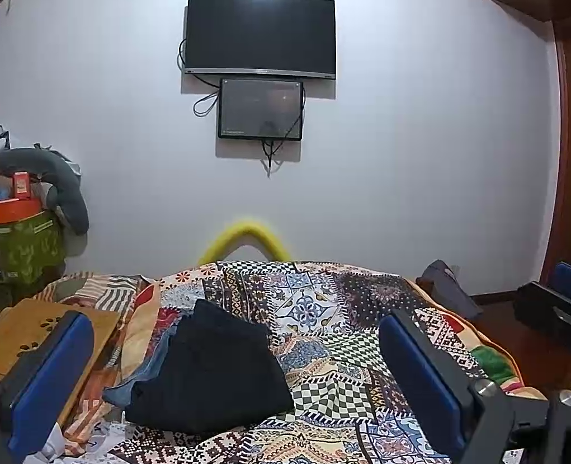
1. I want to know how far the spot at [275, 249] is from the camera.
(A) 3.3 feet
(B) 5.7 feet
(B) 5.7 feet
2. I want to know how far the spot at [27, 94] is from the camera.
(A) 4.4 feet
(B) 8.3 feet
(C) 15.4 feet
(A) 4.4 feet
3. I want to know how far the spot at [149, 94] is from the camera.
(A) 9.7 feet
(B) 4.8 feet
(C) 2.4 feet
(B) 4.8 feet
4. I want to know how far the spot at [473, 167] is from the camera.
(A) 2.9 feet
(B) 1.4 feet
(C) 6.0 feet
(C) 6.0 feet
